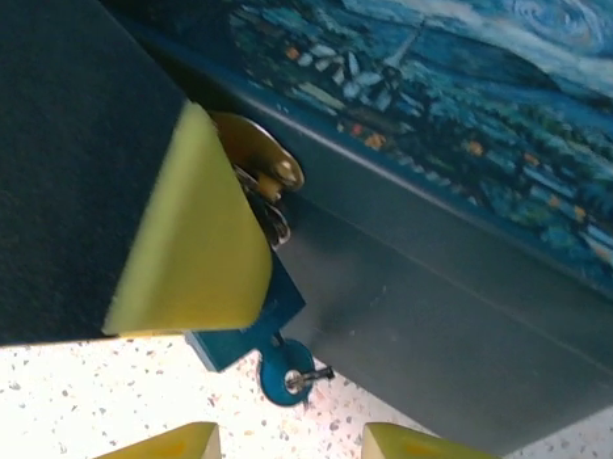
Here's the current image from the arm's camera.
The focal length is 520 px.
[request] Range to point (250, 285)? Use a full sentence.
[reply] Point (250, 285) is at a depth of 9.0 cm.
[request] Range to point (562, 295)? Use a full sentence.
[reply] Point (562, 295) is at a depth of 7.7 cm.
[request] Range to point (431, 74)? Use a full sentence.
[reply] Point (431, 74) is at a depth of 9.2 cm.
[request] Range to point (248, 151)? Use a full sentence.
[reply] Point (248, 151) is at a depth of 9.0 cm.
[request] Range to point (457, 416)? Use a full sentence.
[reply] Point (457, 416) is at a depth of 13.7 cm.
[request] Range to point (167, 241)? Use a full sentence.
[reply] Point (167, 241) is at a depth of 6.7 cm.
